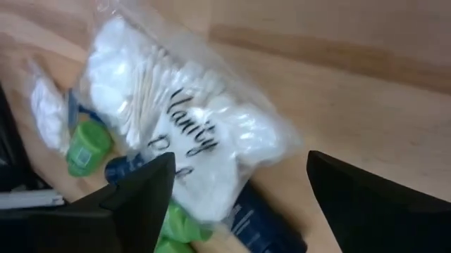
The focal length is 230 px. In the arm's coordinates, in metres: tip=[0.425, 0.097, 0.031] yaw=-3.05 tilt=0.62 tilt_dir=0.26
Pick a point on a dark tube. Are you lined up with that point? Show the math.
Dark tube: pixel (262, 219)
Where the gripper would land, going straight down: (260, 151)
Offset right in the image ≈ 0.005 m
Offset up in the image ≈ -0.048 m
Image right, in the arm's axes = (cos(yaw), sin(yaw)) = (cos(-3.05), sin(-3.05)) = (-0.996, -0.091)
Image up, in the arm's axes = (-sin(yaw), cos(yaw)) = (0.091, -0.996)
Move = offset right × image right + offset up × image up = 0.005 × (-0.996, -0.091) + (-0.048) × (0.091, -0.996) = (-0.009, 0.047) m
Target = tip + move = (0.425, 0.097) + (-0.009, 0.047) = (0.416, 0.144) m
Distance to move = √((-0.009)² + 0.047²) = 0.048 m
Lined up (within 0.02 m)? 0.048 ≥ 0.02, so no
